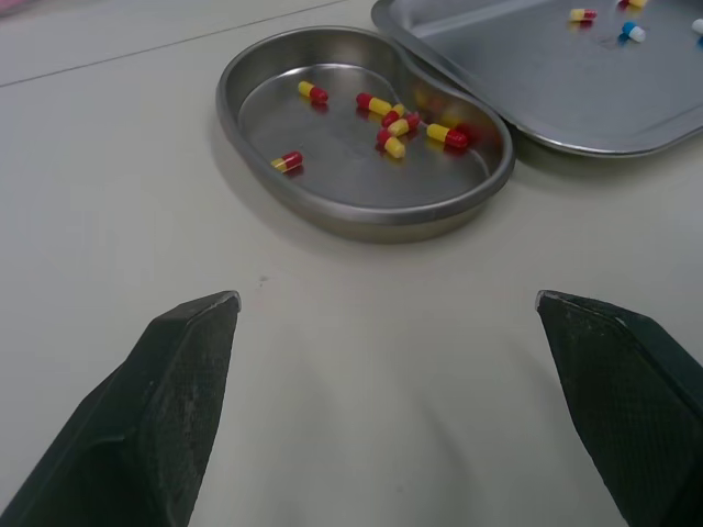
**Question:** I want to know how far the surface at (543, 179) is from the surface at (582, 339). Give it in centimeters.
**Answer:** 13.4

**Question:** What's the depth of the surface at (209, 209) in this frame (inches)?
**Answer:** 7.4

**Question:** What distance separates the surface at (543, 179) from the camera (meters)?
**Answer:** 0.200

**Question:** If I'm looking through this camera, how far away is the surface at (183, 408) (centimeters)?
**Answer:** 6.8

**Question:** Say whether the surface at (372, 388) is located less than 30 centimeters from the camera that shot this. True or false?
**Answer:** true

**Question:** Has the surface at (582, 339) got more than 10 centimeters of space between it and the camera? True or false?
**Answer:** false

